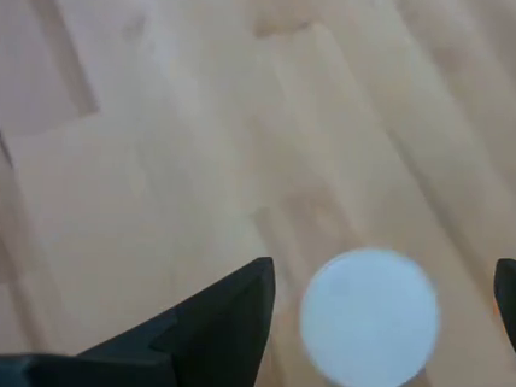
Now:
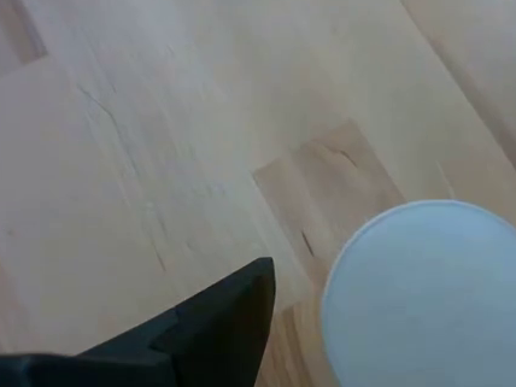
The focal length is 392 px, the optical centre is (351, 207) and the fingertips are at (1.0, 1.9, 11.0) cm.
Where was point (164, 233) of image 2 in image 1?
[182, 257]
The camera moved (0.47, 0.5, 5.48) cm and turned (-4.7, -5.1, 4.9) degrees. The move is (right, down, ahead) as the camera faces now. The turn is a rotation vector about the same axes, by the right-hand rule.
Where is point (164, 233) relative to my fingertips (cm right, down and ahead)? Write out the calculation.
Same point in image 1: (182, 257)
Lens distortion: small
With the camera's turn undone = (182, 257) rotated by (4.7, 5.1, -4.9) degrees = (226, 236)
Disparity in x = 226 − 164 = 62 px
Pixels from centre = 226 − 351 = -125 px
Depth = (focal length × move right − pixels from centre × move ahead) / disparity = (392 × 0.47 − (-125) × 5.48) / 62 = (184.24 − (-685)) / 62 = 869.24 / 62 = 14.0 cm
Right of the camera = (x − centre x) × depth / focal length = (164 − 351) × 14.0 / 392 = -6.7 cm
Down from the camera = (y − centre y) × depth / focal length = (233 − 207) × 14.0 / 392 = 0.9 cm
Offset = (right, down, depth) − fingertips = (-6.7, 0.9, 14.0) − (1.0, 1.9, 11.0) = (-7.7, -1.0, 3.0) cm
Would closing now pinch that exact spot? no
